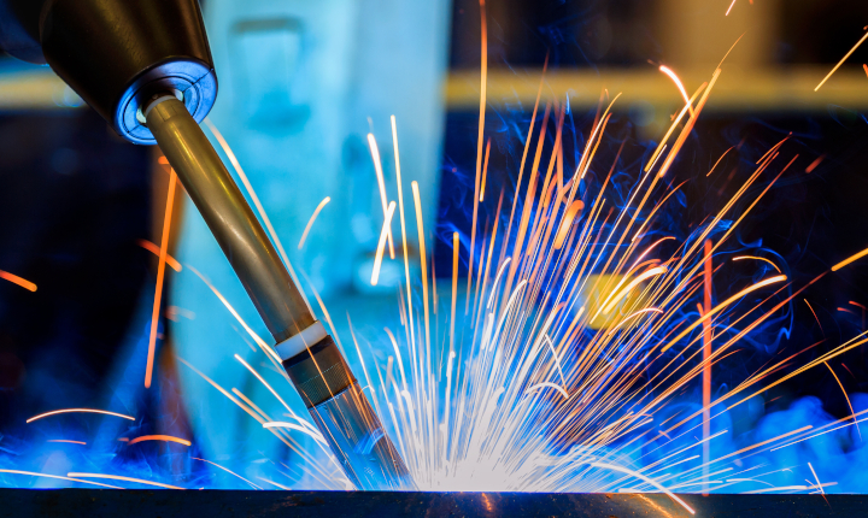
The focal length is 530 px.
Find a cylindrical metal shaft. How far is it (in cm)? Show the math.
Pixel: (281, 305)
Endpoints: (158, 99), (389, 489)
Size in pixels = sqrt((389 - 158)^2 + (489 - 99)^2) = 453 px
Actual size ≈ 18.3 cm
Distance from the camera = focal length * actual size / size in pixels = 530 * 18.3 / 453 = 21.4 cm
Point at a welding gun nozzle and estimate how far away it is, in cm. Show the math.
Pixel: (346, 418)
Endpoints: (304, 351), (392, 489)
Size in pixels = sqrt((392 - 304)^2 + (489 - 351)^2) = 164 px
Actual size ≈ 7.3 cm
Distance from the camera = focal length * actual size / size in pixels = 530 * 7.3 / 164 = 23.6 cm
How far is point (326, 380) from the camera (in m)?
0.231
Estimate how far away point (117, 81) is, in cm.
21.1
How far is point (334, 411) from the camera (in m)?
0.233
